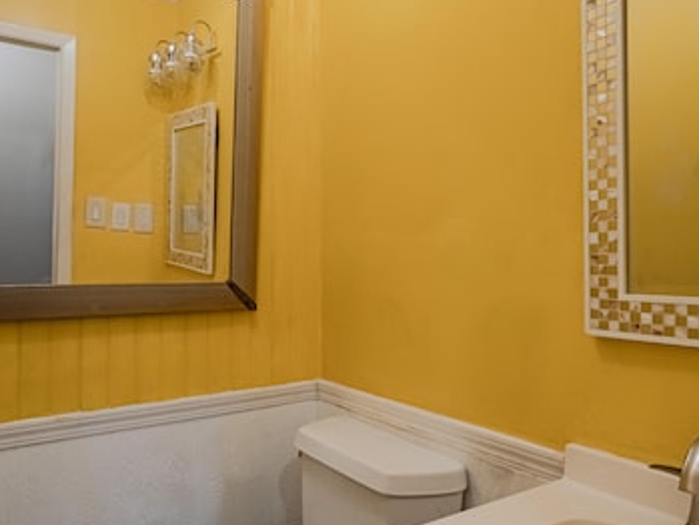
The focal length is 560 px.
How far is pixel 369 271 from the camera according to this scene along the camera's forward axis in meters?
1.45

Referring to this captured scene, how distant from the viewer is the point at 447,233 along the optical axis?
4.00 feet

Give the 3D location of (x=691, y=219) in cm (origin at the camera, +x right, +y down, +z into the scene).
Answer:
(52, -7, 83)

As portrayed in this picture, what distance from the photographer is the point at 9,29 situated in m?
1.19

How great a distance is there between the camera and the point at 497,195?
3.63ft

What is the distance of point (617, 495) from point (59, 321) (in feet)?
3.84

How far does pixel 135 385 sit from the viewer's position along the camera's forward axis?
53.1 inches

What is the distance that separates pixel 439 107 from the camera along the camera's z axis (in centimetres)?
124

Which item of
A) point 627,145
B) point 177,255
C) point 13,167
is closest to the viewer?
point 627,145

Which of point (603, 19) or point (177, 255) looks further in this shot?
point (177, 255)

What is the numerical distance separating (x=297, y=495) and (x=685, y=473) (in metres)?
1.11

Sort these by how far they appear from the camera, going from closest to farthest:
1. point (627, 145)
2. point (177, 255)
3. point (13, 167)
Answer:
point (627, 145) → point (13, 167) → point (177, 255)

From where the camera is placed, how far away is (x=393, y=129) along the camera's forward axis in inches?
53.9

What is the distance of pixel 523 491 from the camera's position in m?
0.99

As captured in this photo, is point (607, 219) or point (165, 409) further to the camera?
point (165, 409)

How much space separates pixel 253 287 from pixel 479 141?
2.36ft

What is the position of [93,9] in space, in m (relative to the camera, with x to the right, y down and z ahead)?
(-0.59, -0.59, 1.30)

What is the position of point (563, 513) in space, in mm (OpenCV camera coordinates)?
(333, 389, 851)

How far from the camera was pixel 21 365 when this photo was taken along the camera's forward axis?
1216 millimetres

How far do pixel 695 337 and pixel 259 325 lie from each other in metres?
1.05

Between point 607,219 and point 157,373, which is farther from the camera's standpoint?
point 157,373

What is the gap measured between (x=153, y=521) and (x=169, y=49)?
115cm

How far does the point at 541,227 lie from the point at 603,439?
0.38 metres
